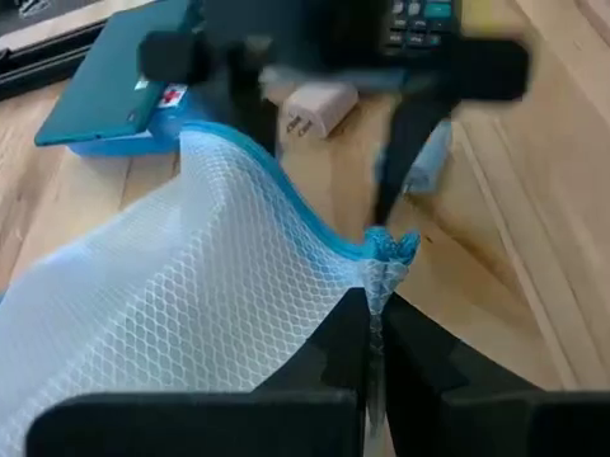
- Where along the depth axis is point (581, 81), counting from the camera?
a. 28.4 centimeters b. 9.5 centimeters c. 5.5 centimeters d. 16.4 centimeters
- a
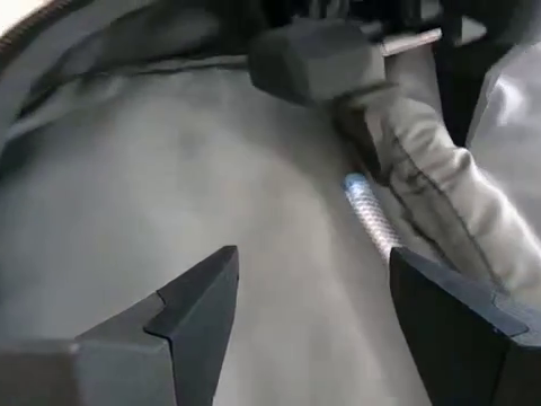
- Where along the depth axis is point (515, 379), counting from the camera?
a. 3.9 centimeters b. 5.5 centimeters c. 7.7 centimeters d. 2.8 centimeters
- b
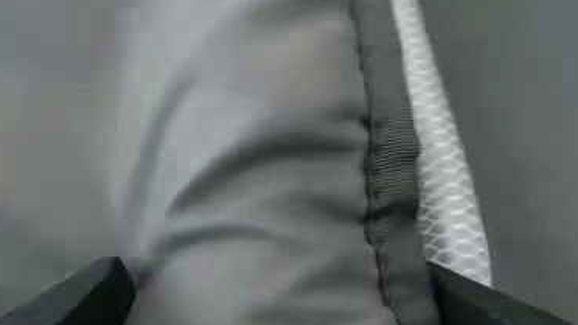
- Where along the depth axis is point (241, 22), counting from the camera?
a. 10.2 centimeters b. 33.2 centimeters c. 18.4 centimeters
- a
